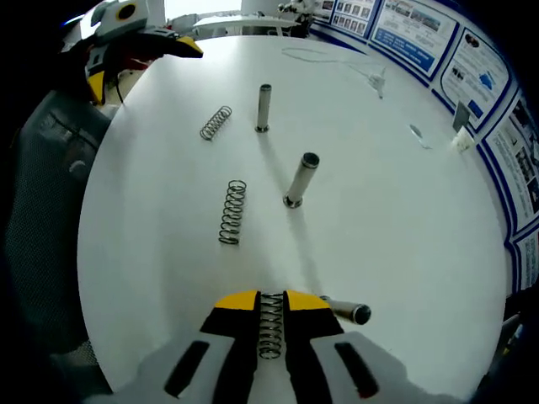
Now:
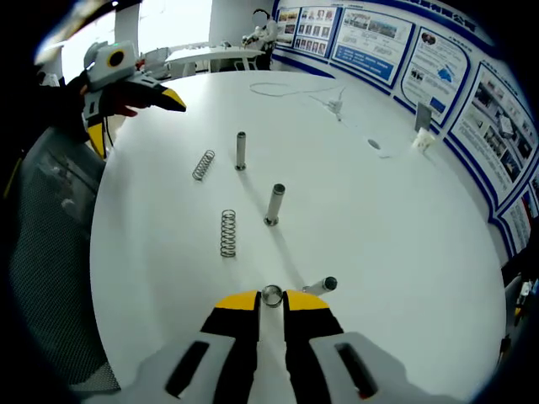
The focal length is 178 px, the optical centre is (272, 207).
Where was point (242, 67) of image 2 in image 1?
[276, 35]
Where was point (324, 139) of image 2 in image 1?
[363, 113]
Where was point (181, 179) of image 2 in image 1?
[188, 139]
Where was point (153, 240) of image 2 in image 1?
[145, 210]
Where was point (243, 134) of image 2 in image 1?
[268, 86]
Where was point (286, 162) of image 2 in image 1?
[319, 130]
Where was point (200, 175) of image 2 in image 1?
[210, 134]
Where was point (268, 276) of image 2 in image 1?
[279, 271]
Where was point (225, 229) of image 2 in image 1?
[230, 205]
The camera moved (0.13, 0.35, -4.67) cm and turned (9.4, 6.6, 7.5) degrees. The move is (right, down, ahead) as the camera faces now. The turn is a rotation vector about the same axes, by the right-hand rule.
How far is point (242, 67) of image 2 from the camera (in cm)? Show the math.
In image 1: (276, 35)
Lens distortion: too large to triangulate
Depth ≈ 169.8 cm
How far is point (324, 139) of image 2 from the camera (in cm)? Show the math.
In image 1: (363, 113)
Lens distortion: too large to triangulate
Depth ≈ 33.6 cm
